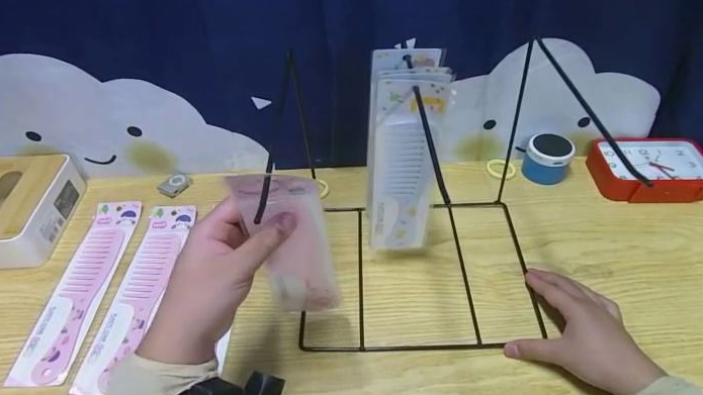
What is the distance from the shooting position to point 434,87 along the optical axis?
1.244 ft

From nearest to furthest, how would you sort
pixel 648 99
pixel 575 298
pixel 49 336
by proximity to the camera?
pixel 575 298 < pixel 49 336 < pixel 648 99

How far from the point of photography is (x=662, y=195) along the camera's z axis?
2.032ft

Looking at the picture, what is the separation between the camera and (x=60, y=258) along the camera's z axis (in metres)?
0.617

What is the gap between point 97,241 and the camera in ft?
2.063

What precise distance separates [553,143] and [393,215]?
0.895ft

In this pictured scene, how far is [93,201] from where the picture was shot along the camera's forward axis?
683mm

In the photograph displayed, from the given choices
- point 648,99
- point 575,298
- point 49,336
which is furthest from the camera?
point 648,99

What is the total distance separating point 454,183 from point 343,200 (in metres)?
0.160

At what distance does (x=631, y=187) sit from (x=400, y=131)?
15.33 inches

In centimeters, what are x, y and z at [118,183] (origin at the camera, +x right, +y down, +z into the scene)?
(-33.5, -2.3, 71.3)

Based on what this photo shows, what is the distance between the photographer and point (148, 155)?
68.0 centimetres

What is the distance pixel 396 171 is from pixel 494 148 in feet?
0.927

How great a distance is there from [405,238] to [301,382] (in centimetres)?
19.3

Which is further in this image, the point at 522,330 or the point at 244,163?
the point at 244,163

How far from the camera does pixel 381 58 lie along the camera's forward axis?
1.340 feet

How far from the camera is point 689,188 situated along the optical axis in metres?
0.617

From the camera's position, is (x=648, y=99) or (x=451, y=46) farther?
(x=648, y=99)

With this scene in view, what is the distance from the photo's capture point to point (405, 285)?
57.0 centimetres

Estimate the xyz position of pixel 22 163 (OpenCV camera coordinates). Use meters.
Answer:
(-0.432, -0.051, 0.654)

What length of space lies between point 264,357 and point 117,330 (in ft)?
0.536

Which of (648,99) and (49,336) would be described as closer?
(49,336)

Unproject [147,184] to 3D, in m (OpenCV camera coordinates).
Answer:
(-0.291, -0.021, 0.706)
